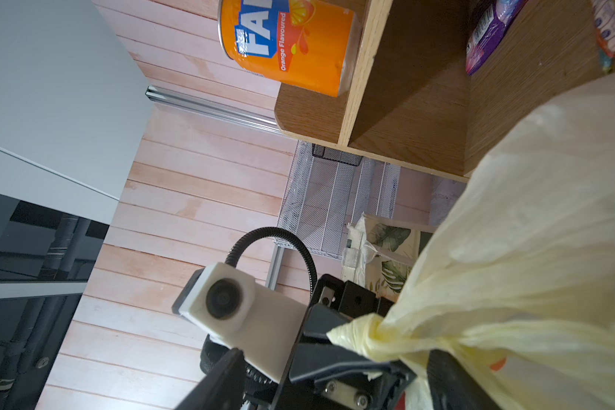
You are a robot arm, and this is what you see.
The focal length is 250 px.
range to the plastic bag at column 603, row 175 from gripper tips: 3.8 inches.
